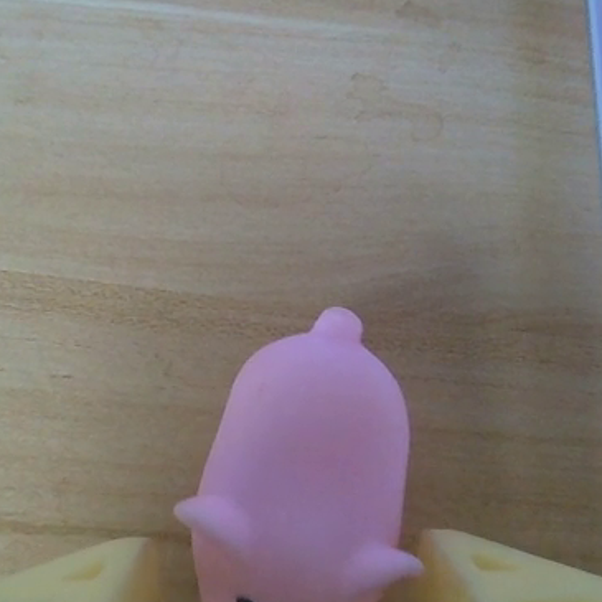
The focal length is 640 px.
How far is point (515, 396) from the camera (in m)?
0.117
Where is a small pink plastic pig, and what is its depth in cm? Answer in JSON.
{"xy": [292, 517], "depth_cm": 7.6}
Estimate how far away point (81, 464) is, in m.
0.110
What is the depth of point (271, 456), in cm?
7.9
